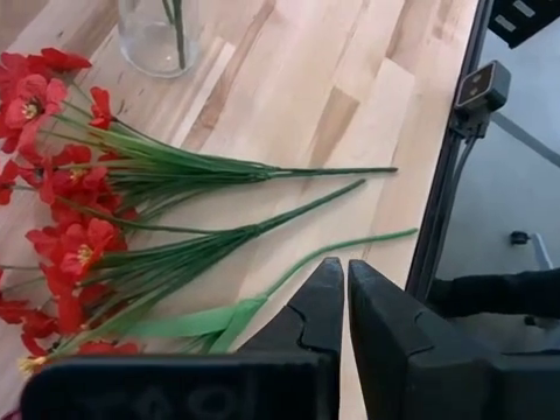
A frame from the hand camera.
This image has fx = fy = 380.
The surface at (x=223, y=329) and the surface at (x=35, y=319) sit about 11.2 cm from each other.
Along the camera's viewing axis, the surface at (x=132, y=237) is 27.4 cm out.
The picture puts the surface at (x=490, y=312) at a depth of 108.9 cm.
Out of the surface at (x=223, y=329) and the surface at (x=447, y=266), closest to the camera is the surface at (x=223, y=329).
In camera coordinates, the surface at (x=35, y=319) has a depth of 23.8 cm.
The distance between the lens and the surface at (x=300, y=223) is 32.0 cm.
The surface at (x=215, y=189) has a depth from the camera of 30.1 cm.
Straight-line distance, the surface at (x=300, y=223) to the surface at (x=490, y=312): 103.5 cm.
